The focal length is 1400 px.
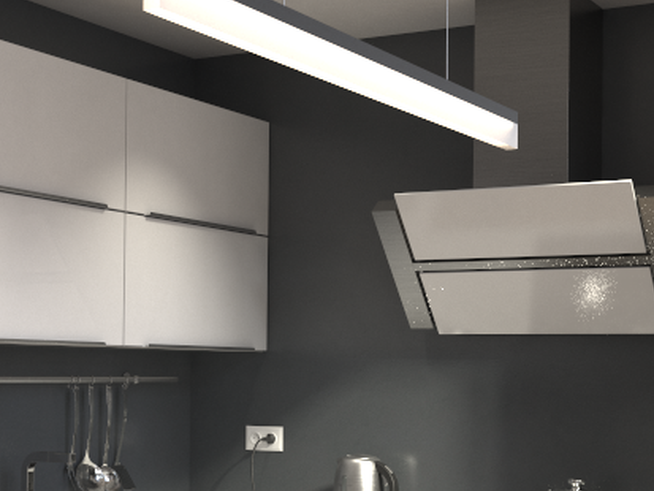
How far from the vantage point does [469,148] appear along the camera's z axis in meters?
4.55

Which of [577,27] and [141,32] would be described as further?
[141,32]

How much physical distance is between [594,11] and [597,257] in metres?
0.77

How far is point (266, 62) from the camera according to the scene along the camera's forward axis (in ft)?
16.2

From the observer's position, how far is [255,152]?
483 centimetres

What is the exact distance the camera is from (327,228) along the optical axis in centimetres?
478

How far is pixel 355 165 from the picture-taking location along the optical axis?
4746mm

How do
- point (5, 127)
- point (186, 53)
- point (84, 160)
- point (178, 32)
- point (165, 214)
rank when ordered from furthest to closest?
point (186, 53)
point (178, 32)
point (165, 214)
point (84, 160)
point (5, 127)

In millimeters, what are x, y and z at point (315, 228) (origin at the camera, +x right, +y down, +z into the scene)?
(-39, -55, 4801)

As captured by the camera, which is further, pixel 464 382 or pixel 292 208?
pixel 292 208

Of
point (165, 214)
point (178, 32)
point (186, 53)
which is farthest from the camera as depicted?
point (186, 53)

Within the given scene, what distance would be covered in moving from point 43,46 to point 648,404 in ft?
7.01

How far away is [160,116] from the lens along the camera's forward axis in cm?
434

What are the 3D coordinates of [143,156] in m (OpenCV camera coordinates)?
(-0.55, -0.27, 4.25)

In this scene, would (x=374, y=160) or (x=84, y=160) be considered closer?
(x=84, y=160)

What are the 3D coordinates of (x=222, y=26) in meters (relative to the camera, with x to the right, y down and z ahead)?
(-0.11, -0.23, 1.53)

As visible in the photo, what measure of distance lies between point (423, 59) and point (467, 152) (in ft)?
1.16

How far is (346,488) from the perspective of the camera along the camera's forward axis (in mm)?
4413

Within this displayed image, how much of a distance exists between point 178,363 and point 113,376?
379mm

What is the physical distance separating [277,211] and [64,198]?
1.13 m

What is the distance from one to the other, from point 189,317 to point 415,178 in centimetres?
88

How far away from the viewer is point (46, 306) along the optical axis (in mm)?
3828

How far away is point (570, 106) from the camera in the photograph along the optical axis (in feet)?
13.4
